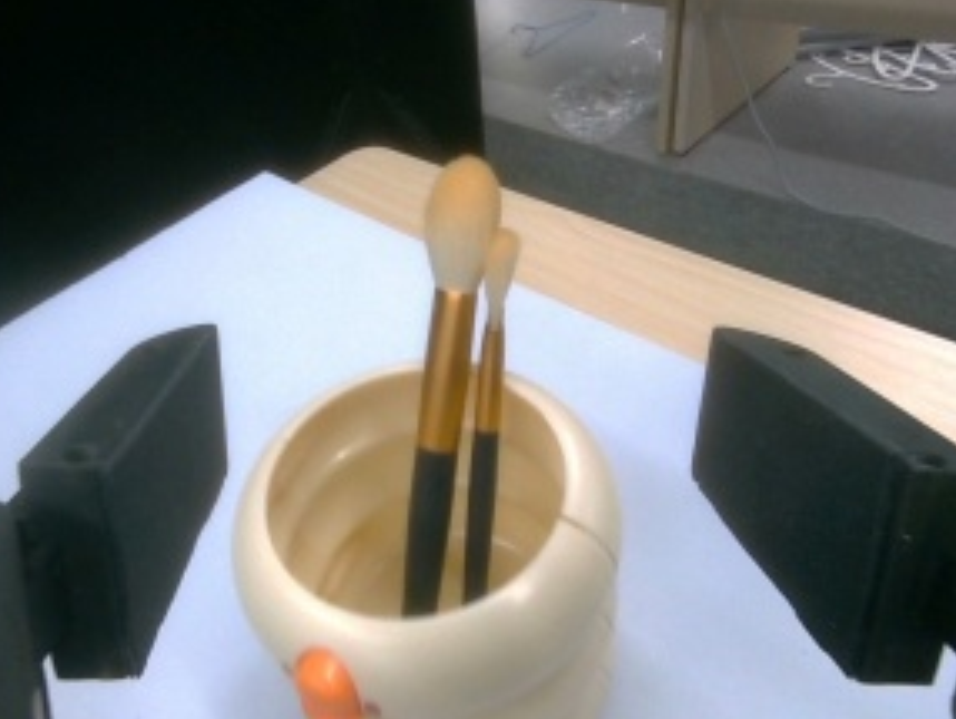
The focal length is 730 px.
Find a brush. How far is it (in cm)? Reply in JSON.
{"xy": [459, 212], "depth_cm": 18.1}
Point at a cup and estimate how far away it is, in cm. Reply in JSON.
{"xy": [506, 657], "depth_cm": 15.9}
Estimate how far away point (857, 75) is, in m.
1.757
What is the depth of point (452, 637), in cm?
15.6
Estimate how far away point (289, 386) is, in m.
0.363
